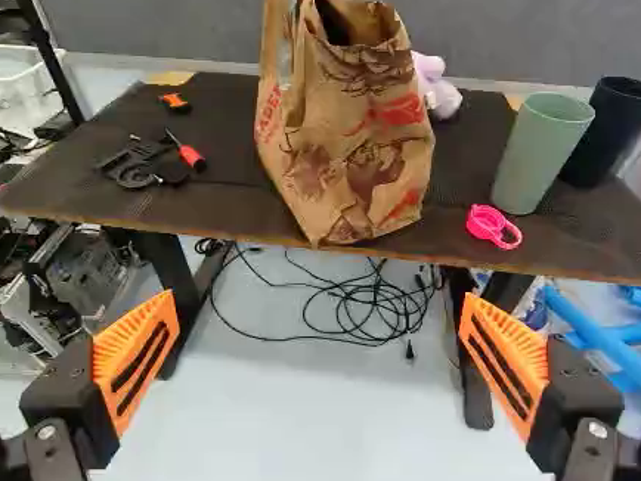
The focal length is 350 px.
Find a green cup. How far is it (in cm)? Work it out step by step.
Location: (553, 120)
Edges: (510, 134), (561, 167)
Size in pixels = sqrt((561 - 510)**2 + (167 - 134)**2) = 61 px
Physical size ~ 8.3 cm
Depth = focal length * physical size / size in pixels = 350 * 8.3 / 61 = 47.6 cm
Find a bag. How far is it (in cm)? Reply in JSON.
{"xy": [343, 135], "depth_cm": 47.3}
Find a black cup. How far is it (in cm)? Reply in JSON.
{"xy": [622, 101], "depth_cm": 52.4}
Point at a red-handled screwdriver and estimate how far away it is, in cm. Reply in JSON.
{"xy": [192, 157], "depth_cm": 63.6}
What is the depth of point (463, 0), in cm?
83.8
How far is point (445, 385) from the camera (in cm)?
102.2
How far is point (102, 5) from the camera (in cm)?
100.9
